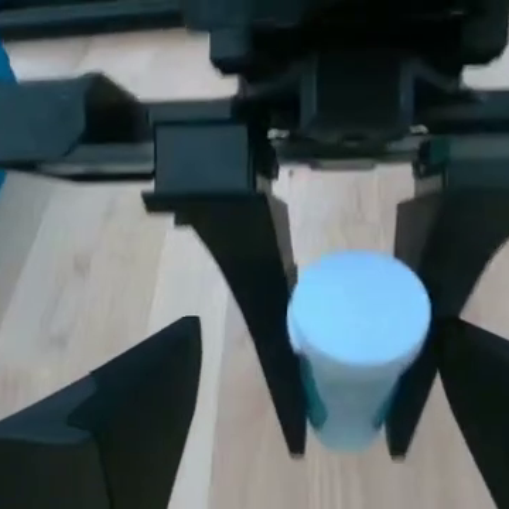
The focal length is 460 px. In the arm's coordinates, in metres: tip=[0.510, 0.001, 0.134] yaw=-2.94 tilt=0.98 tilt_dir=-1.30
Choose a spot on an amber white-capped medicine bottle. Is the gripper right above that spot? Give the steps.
Amber white-capped medicine bottle: pixel (358, 306)
Spot straight below the gripper: (322, 339)
Gap right in the picture ≈ 0.007 m
Gap up in the picture ≈ -0.005 m, after correcting for the viewing angle (in raw pixels, the point is above the landing spot)
Picture right, in the arm's axes = (cos(yaw), sin(yaw)) = (cos(-2.94), sin(-2.94)) = (-0.980, -0.200)
Picture up, in the arm's axes = (-sin(yaw), cos(yaw)) = (0.200, -0.980)
Move = gap right × picture right + gap up × picture up = 0.007 × (-0.980, -0.200) + (-0.005) × (0.200, -0.980) = (-0.008, 0.003) m
New position = tip + move = (0.510, 0.001) + (-0.008, 0.003) = (0.502, 0.004) m
Distance to move = √((-0.008)² + 0.003²) = 0.009 m
Lined up (within 0.02 m)? 0.009 < 0.02, so yes
